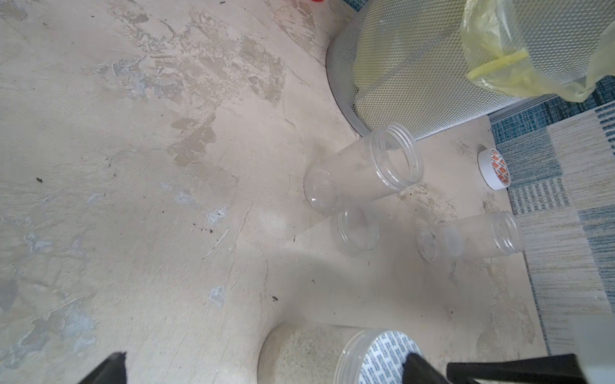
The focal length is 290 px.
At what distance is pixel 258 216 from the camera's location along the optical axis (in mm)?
300

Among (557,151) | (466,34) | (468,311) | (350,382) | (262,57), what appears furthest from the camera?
(557,151)

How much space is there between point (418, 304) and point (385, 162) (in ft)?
0.789

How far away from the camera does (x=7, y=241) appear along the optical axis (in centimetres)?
17.1

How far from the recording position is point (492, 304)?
57.4 cm

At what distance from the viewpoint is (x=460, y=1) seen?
312mm

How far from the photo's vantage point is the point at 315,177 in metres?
0.346

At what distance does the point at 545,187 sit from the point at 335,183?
67.6 cm

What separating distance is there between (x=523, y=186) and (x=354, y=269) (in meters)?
0.638

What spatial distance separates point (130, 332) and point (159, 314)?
0.076 feet

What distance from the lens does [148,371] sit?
0.693 ft

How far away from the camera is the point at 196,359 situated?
0.235m

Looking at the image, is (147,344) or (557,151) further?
(557,151)

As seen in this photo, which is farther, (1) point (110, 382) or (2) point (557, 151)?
(2) point (557, 151)

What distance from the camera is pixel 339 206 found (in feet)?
1.154

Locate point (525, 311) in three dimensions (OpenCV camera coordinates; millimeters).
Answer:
(432, 225, 652)

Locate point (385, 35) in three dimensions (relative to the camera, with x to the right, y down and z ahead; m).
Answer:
(0.101, -0.194, 0.389)
